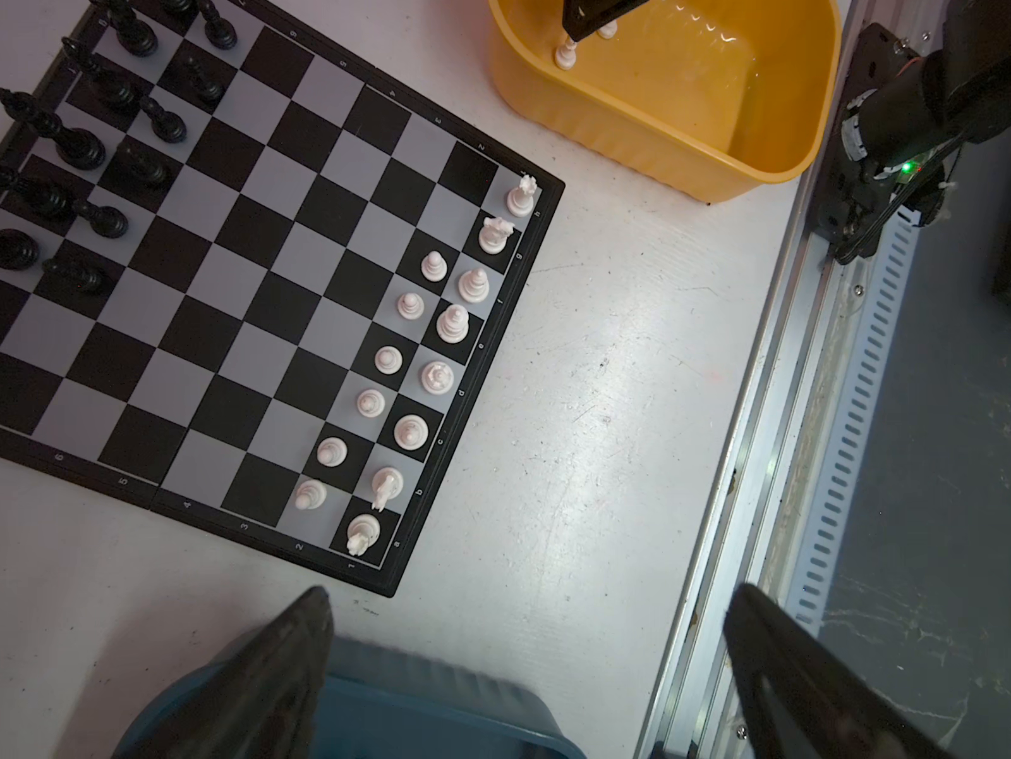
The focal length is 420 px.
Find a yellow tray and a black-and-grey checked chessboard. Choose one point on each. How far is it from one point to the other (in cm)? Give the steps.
Yellow tray: pixel (697, 98), depth ≈ 34.4 cm
Black-and-grey checked chessboard: pixel (171, 391), depth ≈ 23.8 cm
Gap in the image plane ≈ 40.3 cm
Depth gap = 34.4 - 23.8 = 10.6 cm
Distance = √(gap in the image plane² + depth gap²) = √(40.3² + 10.6²) = 41.7 cm
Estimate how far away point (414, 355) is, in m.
0.269
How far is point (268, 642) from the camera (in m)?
0.077
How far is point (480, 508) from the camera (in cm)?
29.1
